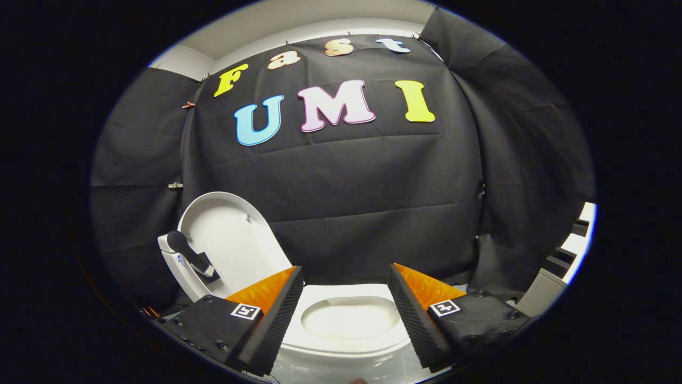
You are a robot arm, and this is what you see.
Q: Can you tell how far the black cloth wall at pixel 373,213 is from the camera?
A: 30.9 in
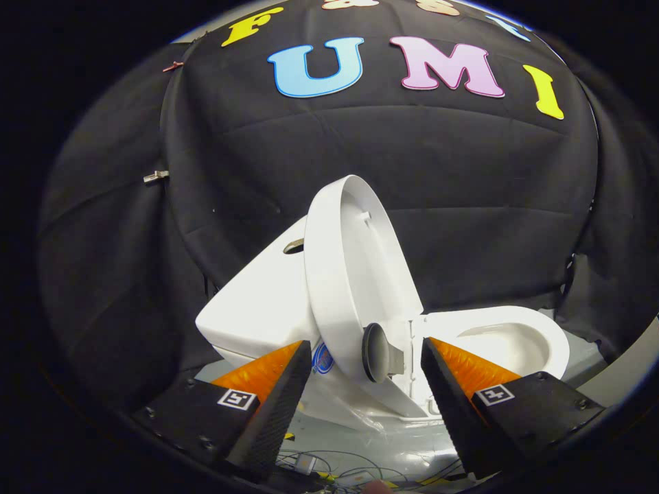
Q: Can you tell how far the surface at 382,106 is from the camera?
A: 20.2 in
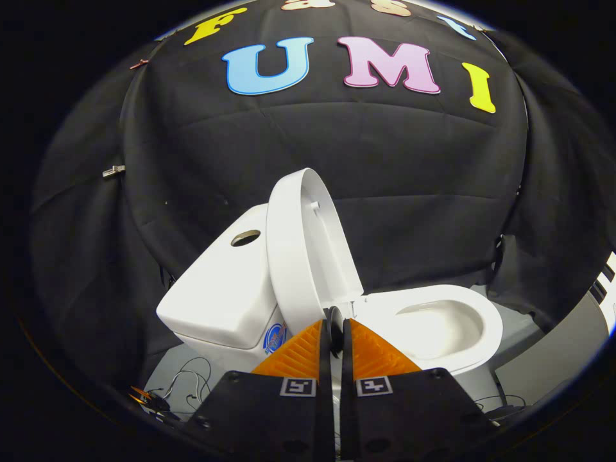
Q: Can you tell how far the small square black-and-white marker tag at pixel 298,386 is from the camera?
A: 2.4 in
